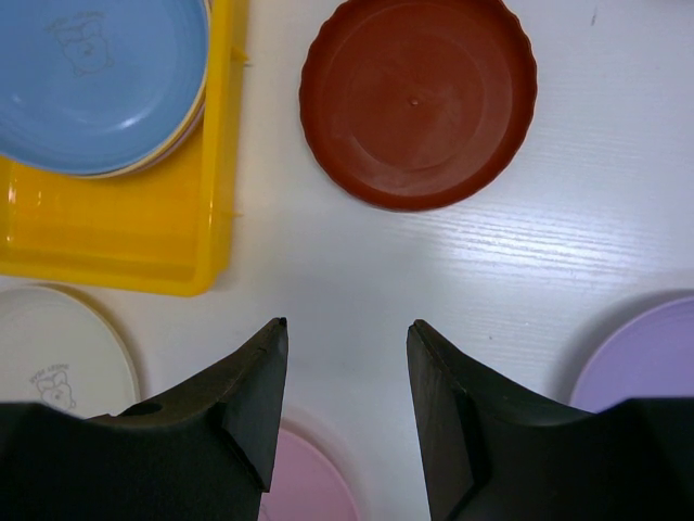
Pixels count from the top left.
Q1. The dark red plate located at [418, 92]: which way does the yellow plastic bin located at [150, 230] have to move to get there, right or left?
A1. right

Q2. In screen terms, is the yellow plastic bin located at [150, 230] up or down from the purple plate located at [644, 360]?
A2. up

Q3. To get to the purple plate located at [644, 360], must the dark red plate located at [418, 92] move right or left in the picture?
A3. right

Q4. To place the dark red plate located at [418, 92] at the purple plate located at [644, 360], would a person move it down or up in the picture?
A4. down

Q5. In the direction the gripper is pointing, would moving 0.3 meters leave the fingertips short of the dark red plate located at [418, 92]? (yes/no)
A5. no

